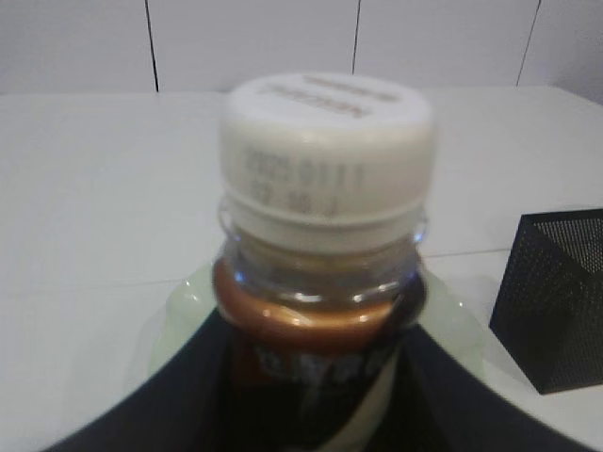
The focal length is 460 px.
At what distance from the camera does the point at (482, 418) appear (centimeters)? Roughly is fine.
Its depth is about 7 cm.
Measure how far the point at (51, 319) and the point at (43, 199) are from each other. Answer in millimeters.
Somewhere around 225 mm.
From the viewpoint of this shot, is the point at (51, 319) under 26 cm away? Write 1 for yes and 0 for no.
0
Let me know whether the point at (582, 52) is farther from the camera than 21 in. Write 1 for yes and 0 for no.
1
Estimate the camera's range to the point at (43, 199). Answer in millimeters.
About 557 mm from the camera.
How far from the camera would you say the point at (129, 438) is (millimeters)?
It's about 64 mm away.
